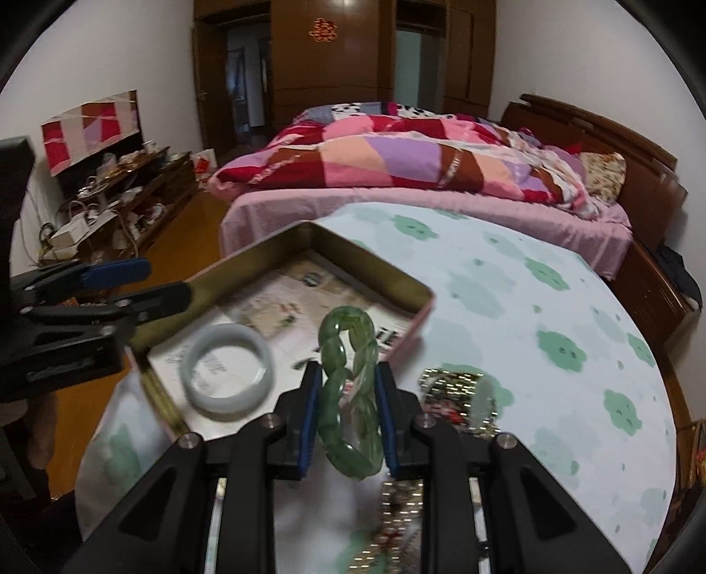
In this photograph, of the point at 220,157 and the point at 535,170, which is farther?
the point at 220,157

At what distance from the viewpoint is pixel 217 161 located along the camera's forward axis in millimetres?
2837

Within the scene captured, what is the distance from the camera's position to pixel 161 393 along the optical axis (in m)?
0.15

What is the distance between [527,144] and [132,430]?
1.93m

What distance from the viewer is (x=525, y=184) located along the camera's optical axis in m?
0.84

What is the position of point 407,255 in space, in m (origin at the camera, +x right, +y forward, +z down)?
(0.072, 0.299, -0.052)

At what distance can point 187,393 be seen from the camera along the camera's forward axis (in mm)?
161

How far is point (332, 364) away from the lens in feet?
0.39

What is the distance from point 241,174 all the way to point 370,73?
2.68 metres

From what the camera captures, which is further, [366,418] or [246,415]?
[246,415]

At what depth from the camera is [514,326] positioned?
0.749 ft

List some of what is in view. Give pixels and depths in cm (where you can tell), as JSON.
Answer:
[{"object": "pale bangle", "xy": [227, 373]}, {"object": "green braided bracelet", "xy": [350, 392]}, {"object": "tin", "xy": [417, 318], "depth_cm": 17.8}, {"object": "round table", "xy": [551, 353], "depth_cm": 20.1}, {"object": "cluttered low cabinet", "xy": [118, 194]}]

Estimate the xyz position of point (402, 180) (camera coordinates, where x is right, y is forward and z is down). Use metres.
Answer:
(0.184, 0.789, -0.384)

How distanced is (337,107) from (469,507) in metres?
2.12

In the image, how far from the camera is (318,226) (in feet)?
0.82

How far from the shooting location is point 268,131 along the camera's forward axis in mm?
3694

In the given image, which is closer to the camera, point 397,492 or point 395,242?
point 397,492

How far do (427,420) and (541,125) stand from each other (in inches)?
101.84
